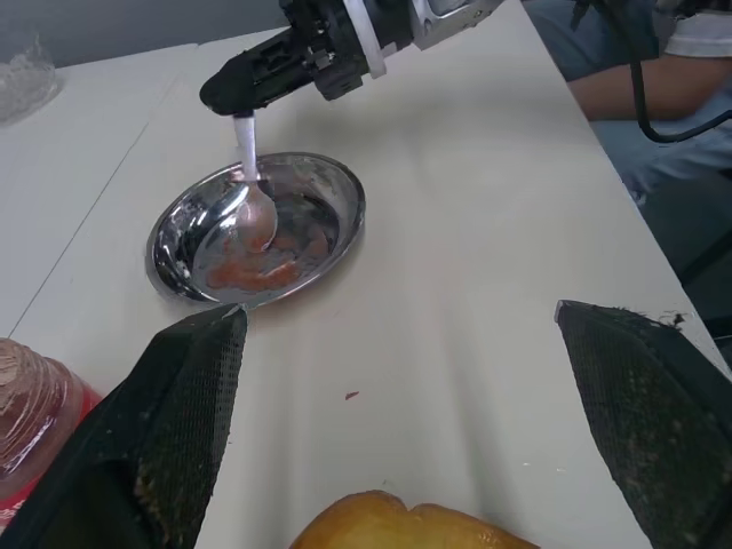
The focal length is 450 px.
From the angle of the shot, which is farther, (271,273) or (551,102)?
(551,102)

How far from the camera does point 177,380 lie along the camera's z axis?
6.6 cm

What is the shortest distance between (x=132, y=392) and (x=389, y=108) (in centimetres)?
35.7

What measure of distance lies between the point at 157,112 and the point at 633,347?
0.506m

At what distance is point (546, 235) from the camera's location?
0.841 feet

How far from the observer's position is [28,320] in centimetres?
28.9

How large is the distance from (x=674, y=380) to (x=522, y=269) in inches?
7.21

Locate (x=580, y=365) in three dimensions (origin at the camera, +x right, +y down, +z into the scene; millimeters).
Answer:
(45, 18, 93)

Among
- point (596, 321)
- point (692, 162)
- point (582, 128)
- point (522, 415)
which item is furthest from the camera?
point (692, 162)

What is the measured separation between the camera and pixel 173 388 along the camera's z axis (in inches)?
2.54

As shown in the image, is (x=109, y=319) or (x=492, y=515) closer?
(x=492, y=515)

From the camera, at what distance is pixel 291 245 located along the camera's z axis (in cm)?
28.5

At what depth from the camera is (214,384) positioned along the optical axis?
0.261ft

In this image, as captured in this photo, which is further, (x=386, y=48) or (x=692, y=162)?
(x=692, y=162)

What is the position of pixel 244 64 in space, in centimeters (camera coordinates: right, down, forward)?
(-7.3, -12.9, 27.0)

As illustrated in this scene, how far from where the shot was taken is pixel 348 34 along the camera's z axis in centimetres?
25.4

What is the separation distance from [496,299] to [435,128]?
6.71 inches

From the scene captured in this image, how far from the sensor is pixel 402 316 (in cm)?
23.7

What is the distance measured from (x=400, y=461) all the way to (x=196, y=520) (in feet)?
0.426

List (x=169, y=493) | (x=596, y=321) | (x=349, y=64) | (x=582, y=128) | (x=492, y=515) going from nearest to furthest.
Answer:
(x=169, y=493)
(x=596, y=321)
(x=492, y=515)
(x=349, y=64)
(x=582, y=128)

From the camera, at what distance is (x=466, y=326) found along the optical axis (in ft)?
0.740

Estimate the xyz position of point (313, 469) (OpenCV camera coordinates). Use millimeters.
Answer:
(-22, 82, 192)

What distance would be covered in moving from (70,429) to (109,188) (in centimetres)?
28.0
